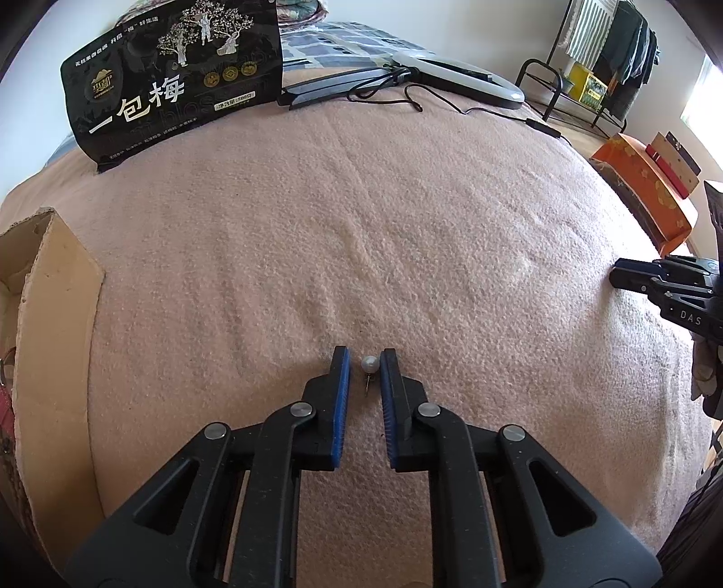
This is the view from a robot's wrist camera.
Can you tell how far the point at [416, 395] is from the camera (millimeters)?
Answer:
Around 84 millimeters.
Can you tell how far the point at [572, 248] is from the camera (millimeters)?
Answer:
Around 184 millimeters.
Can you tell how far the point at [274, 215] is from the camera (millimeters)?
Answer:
Around 161 millimeters.
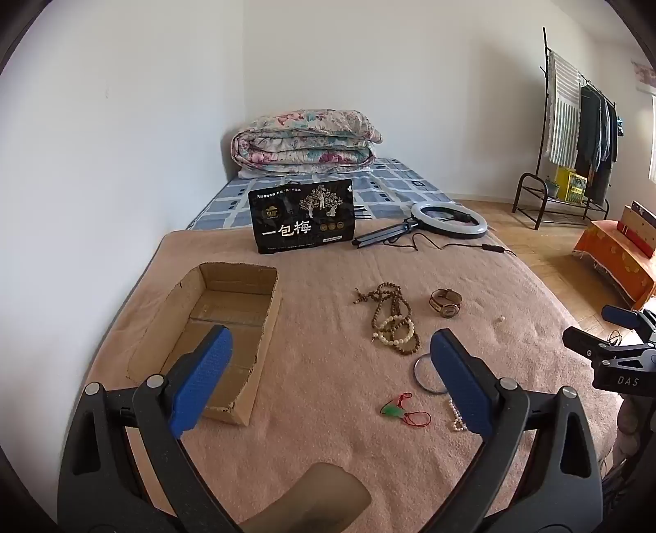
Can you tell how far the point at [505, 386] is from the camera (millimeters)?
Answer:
Around 63 millimeters.
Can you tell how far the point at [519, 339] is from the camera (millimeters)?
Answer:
Around 336 millimeters.
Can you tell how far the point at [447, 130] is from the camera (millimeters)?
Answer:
Around 1557 millimeters.
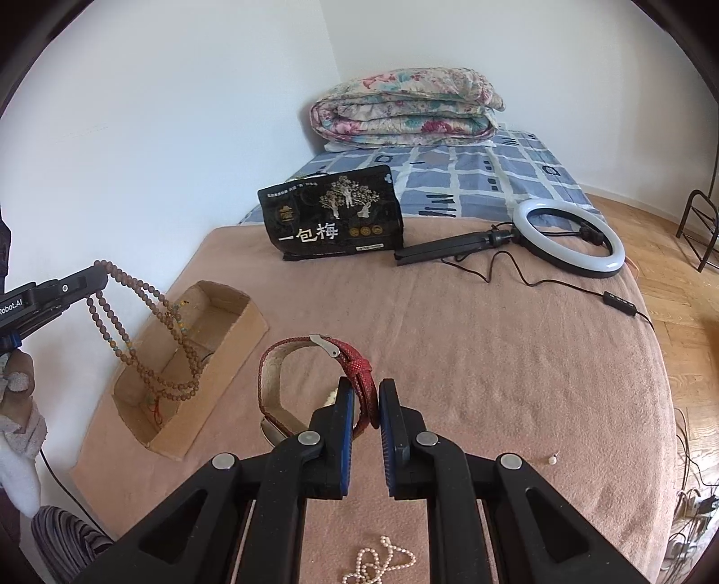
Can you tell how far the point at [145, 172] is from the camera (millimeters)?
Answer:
Around 425 millimeters.
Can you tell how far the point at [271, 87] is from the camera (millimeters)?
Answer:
Around 713 millimeters.
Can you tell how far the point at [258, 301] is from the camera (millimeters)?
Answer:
Around 450 millimeters.
